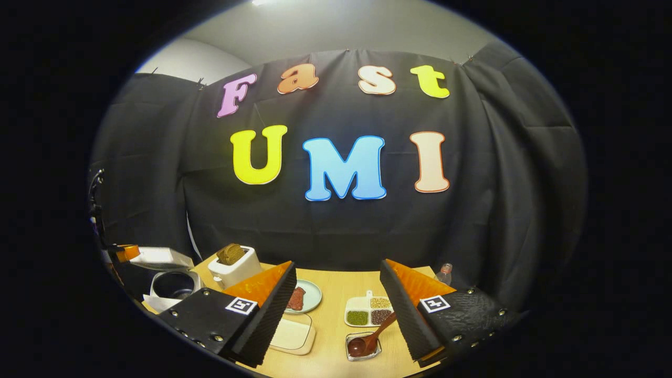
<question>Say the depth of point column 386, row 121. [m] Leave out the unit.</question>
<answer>0.665</answer>
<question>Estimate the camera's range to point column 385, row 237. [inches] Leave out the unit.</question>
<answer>26.8</answer>
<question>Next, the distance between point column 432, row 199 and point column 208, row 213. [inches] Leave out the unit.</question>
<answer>44.9</answer>
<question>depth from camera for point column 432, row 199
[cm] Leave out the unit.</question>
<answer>65.1</answer>
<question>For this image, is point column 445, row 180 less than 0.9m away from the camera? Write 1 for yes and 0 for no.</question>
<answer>1</answer>
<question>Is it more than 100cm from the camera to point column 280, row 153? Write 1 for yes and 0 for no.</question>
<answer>0</answer>
